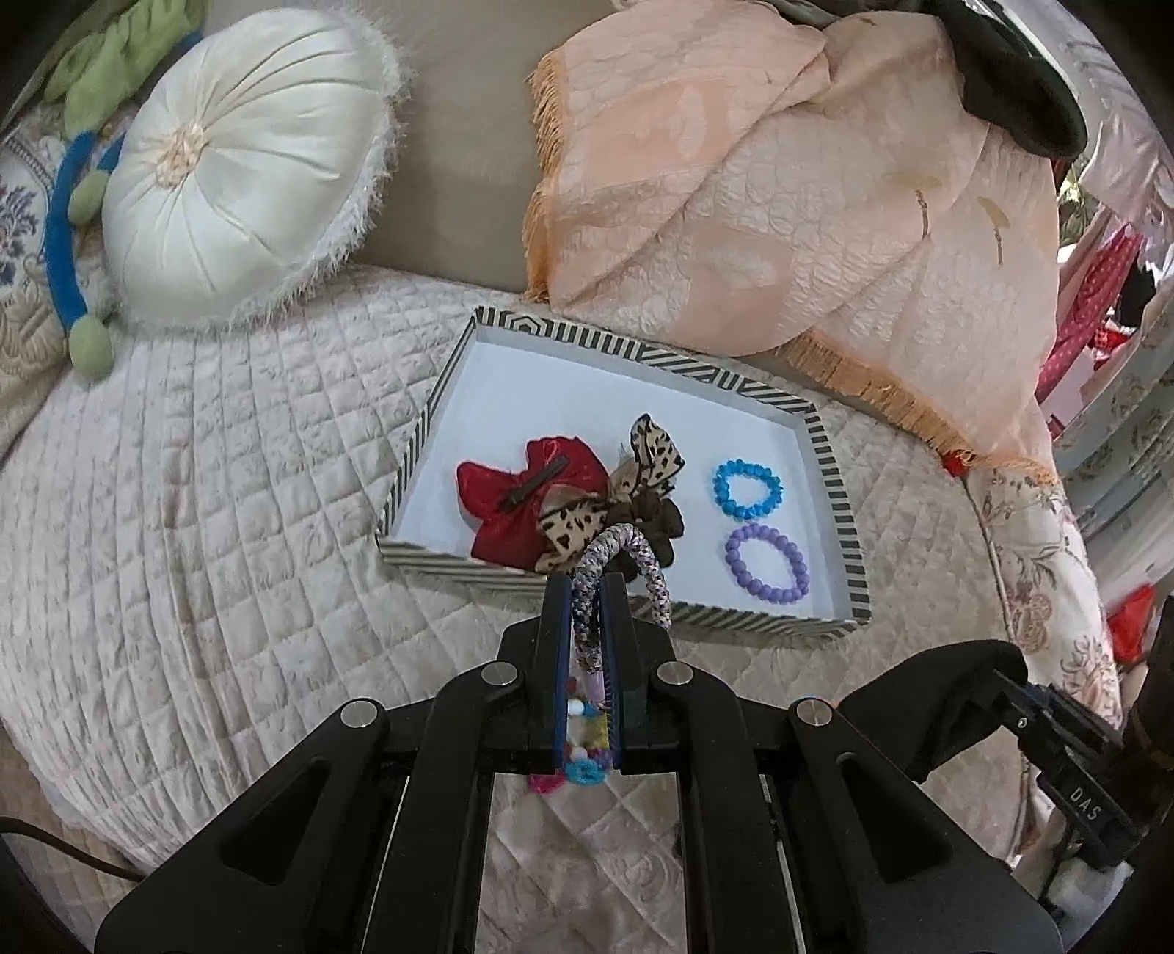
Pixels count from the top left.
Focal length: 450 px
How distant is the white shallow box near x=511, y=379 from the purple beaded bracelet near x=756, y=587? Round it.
roughly 0.25 metres
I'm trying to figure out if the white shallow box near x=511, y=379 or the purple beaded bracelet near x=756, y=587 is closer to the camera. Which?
the purple beaded bracelet
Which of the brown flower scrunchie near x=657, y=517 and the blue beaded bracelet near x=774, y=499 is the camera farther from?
the blue beaded bracelet
